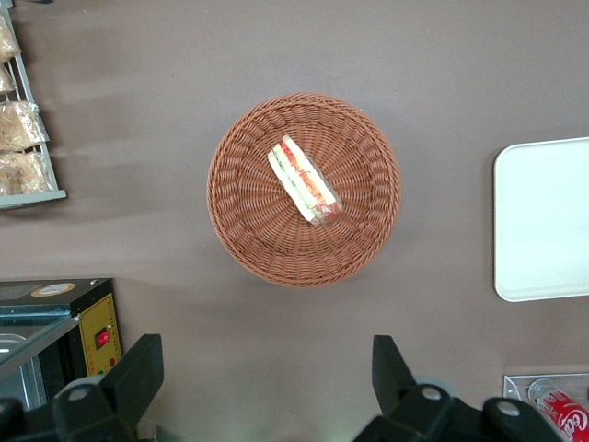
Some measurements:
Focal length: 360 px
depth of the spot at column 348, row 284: 62.2cm
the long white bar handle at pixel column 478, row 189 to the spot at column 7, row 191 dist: Not in frame
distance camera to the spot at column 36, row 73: 57.1cm
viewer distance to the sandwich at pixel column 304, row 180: 49.0cm
